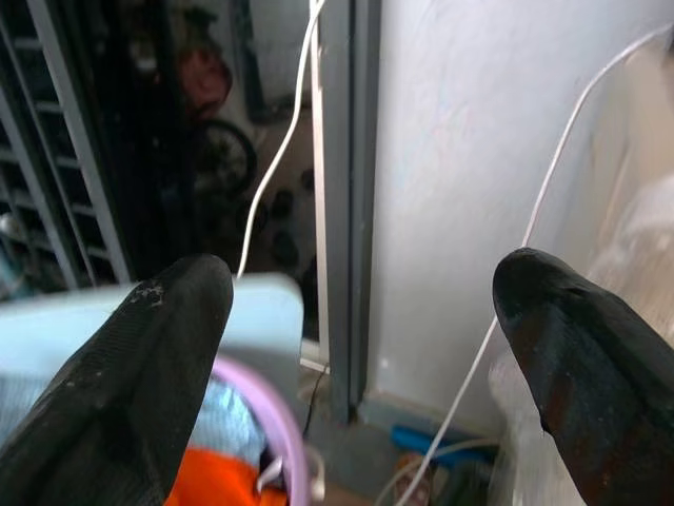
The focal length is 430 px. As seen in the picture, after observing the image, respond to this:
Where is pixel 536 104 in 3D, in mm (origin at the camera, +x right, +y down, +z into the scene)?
(279, -211, 607)

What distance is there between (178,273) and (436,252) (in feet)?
2.432

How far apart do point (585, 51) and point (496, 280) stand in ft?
1.933

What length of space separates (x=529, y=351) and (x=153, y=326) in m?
0.073

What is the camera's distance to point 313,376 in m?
1.181

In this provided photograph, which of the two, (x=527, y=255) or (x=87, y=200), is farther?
(x=87, y=200)

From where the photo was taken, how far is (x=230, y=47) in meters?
0.889

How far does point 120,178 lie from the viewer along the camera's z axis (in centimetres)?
113.0

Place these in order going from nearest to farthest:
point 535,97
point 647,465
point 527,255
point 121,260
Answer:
point 647,465 < point 527,255 < point 535,97 < point 121,260

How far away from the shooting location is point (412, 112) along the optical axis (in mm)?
688

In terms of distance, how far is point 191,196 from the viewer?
1123 mm

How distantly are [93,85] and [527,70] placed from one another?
3.083 ft

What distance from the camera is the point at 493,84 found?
62.1 centimetres

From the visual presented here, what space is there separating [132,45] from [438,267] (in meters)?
0.842

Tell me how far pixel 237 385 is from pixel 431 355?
0.609m

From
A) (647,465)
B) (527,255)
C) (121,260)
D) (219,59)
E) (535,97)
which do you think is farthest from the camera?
(121,260)

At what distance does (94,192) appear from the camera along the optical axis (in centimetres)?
105.9

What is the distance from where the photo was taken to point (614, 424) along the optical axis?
0.064m

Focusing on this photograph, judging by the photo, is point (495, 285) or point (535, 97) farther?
point (535, 97)

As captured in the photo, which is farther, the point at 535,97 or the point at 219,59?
the point at 219,59

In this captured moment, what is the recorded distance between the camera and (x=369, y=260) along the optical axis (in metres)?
0.858

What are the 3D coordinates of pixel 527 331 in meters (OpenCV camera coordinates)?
(0.039, 0.017, 0.088)

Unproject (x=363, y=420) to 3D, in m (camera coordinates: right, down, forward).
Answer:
(0.055, 0.421, 1.066)
